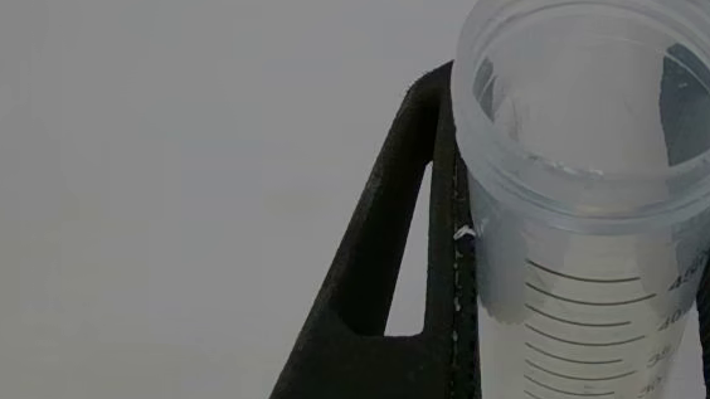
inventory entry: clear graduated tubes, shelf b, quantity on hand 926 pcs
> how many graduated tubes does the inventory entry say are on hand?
the entry says there are 926 pcs on hand.
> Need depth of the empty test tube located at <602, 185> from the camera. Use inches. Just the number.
4.7
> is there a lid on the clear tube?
no, it's open
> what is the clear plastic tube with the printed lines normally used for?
it's normally used for holding and measuring liquids.
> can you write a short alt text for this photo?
a clear plastic tube with printed markings beside a black gripper finger, against a plain grey background.
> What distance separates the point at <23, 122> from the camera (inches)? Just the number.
9.5
